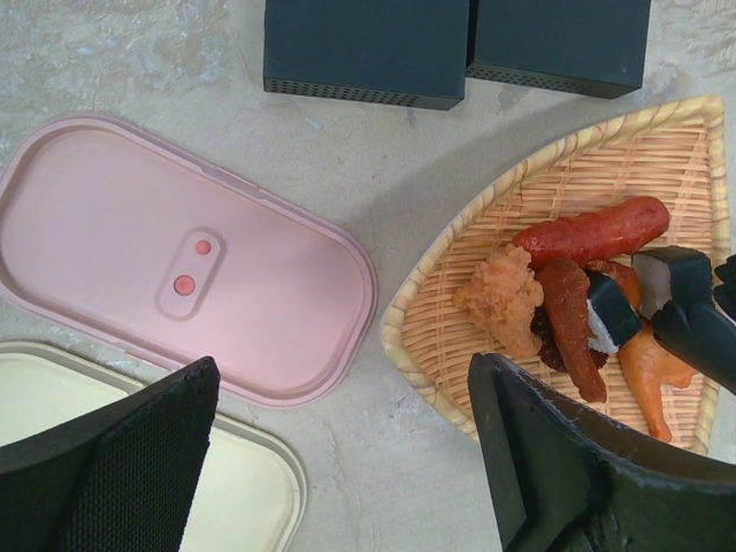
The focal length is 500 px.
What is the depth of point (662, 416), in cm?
28.8
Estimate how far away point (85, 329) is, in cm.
24.0
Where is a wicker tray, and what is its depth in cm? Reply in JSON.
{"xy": [646, 154], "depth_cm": 27.1}
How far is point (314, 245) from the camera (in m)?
0.26
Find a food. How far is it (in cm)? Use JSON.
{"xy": [603, 235], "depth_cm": 26.0}
